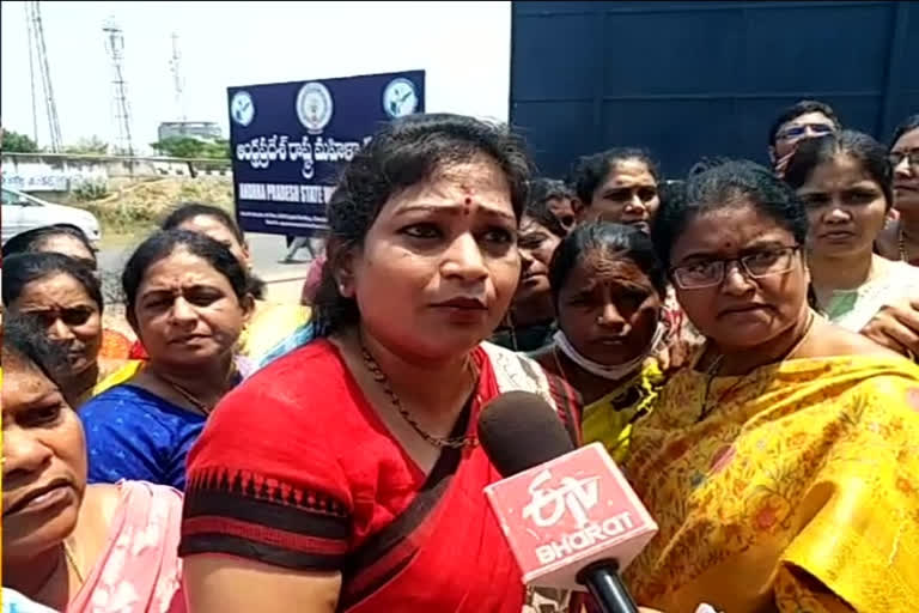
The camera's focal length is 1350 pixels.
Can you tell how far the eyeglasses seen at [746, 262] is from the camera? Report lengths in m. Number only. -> 1.470
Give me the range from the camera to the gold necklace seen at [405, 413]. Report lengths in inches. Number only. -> 50.1
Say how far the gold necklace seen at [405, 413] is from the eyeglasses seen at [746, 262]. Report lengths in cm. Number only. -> 43.8
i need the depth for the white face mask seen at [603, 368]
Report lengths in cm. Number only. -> 172.4
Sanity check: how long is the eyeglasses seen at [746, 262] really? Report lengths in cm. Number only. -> 14.1
